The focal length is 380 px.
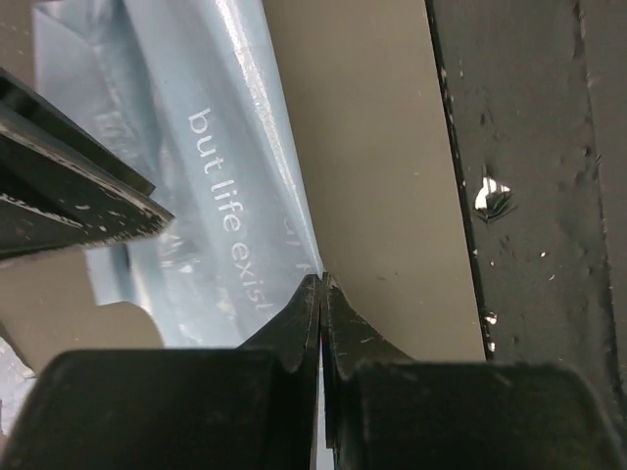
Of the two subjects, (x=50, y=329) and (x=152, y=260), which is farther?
(x=50, y=329)

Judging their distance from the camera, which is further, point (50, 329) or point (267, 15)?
point (50, 329)

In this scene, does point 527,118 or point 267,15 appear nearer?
point 527,118

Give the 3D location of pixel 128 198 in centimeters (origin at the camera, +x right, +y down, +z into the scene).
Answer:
(-8.1, -1.6, 16.2)

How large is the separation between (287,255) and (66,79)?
178 mm

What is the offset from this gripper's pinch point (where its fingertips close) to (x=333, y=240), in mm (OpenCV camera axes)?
(8, -16, 73)

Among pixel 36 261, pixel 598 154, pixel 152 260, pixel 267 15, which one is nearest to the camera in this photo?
pixel 598 154

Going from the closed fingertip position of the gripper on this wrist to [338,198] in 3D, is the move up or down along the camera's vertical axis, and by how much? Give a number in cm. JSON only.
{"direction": "up", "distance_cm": 4.0}

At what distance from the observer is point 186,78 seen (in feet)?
0.70

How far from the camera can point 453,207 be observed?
0.20 metres

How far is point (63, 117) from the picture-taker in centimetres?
18.5

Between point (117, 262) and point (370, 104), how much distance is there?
7.57 inches

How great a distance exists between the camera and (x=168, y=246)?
0.24 m

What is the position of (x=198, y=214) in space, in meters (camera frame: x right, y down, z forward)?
(-0.072, -0.012, 0.229)

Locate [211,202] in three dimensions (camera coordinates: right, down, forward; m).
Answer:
(-0.063, -0.020, 0.224)

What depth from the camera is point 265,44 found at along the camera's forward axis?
7.42 inches

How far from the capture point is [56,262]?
0.891 ft

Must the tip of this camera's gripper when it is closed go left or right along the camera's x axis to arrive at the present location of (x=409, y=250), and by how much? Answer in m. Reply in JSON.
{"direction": "right", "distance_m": 0.050}

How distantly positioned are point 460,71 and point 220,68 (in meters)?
0.12

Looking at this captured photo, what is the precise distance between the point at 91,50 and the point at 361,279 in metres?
0.21

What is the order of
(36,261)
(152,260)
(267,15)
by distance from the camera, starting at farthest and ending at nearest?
1. (36,261)
2. (152,260)
3. (267,15)

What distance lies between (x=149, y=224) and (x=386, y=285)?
0.425ft

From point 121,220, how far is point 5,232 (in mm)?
40

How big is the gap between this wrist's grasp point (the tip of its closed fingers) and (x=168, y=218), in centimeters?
8.1

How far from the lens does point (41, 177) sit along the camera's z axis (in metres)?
0.14

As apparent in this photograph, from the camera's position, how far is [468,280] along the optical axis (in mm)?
209

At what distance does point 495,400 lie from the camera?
0.03 meters
